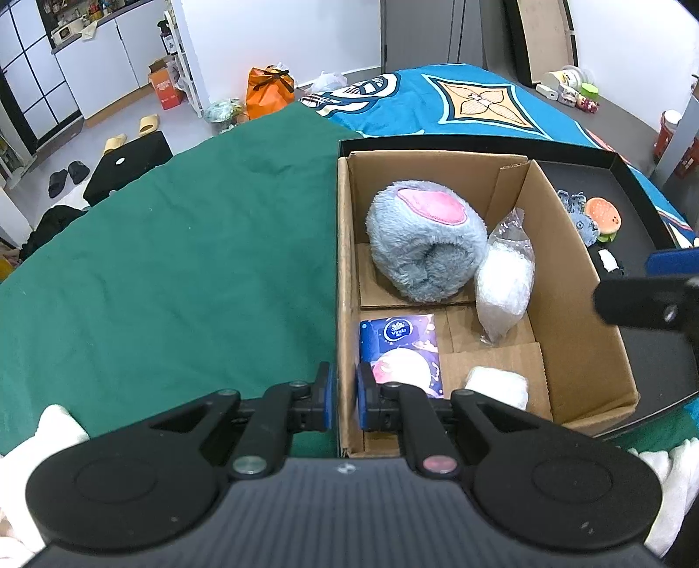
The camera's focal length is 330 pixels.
depth reading for the cardboard box at 345,262 = 15.8cm
the spot at 88,159 distance to camera = 134.1cm
camera depth of the spot at 109,355 = 25.8cm
camera depth of the spot at 577,84 = 53.2cm
